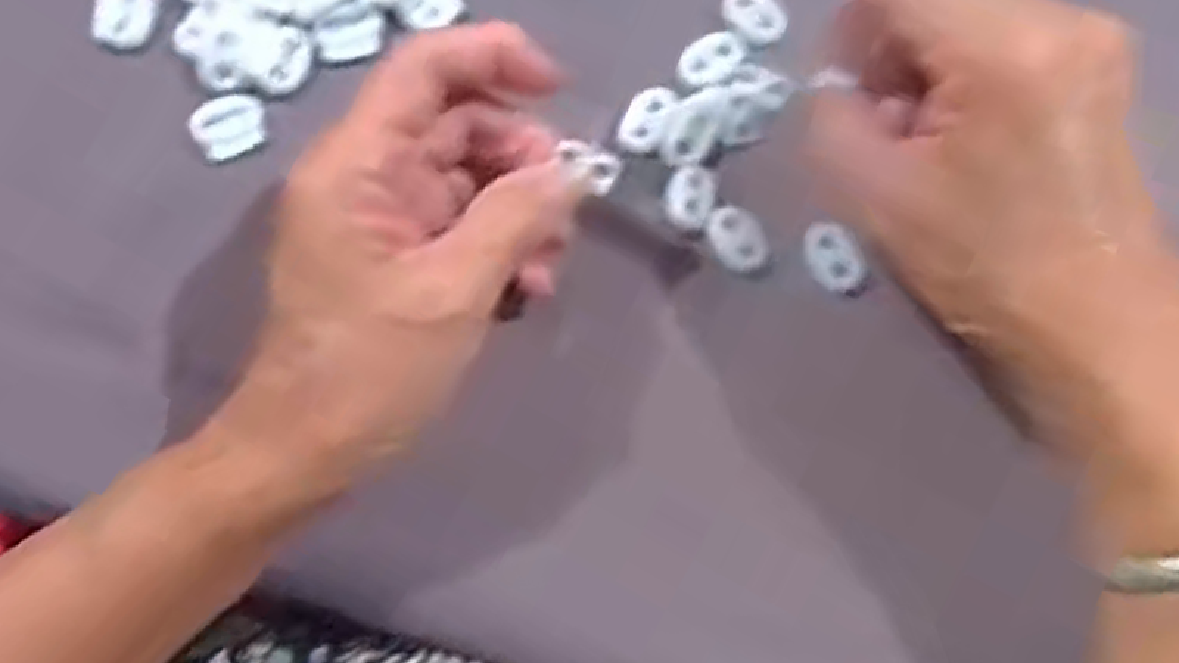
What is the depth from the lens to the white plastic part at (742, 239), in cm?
33.8
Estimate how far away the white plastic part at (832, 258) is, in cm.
33.9
